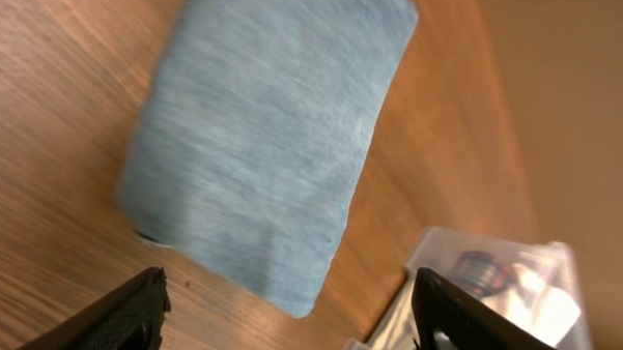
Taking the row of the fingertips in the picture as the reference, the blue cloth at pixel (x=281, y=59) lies above it.
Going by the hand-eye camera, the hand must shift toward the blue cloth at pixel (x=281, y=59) up.
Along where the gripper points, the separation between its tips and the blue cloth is 0.144 meters.
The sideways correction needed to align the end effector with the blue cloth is 0.006 meters to the left.
